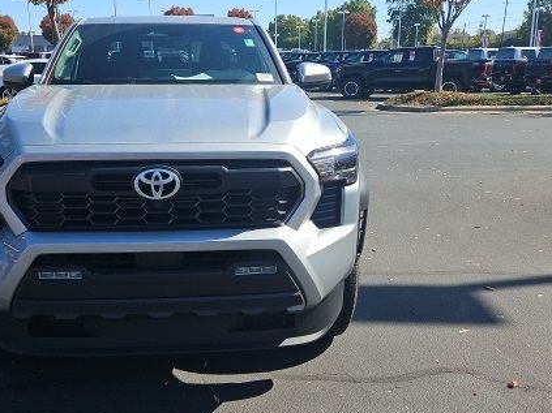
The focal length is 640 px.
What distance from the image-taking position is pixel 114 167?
2.57 metres

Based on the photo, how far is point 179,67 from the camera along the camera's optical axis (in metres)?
4.30

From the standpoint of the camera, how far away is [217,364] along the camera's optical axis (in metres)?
3.51

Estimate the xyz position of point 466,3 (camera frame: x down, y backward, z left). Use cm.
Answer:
(-681, -2204, -634)

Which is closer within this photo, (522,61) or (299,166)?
(299,166)

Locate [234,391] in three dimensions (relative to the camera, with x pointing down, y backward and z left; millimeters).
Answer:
(937, -3245, 213)

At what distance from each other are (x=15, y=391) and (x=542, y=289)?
3597mm

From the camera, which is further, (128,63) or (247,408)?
(128,63)

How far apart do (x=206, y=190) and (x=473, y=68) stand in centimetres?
2240

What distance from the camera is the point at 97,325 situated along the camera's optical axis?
265 centimetres

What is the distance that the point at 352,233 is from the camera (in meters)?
2.91

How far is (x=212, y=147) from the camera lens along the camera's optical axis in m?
2.62

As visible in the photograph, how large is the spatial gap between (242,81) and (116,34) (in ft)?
3.54

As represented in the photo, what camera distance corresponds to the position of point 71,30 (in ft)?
15.3

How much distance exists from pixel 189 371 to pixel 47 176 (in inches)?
56.1

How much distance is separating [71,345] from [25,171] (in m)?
0.77

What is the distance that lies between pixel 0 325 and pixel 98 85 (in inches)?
67.8

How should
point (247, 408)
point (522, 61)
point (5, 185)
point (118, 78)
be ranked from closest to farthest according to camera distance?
point (5, 185)
point (247, 408)
point (118, 78)
point (522, 61)

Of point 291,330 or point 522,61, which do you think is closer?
point 291,330

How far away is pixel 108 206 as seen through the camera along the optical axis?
2.59 meters

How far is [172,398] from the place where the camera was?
3.16m

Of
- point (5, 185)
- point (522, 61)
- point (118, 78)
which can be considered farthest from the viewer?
point (522, 61)

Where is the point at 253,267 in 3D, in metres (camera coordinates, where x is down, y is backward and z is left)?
(0.25, -2.62, 0.09)
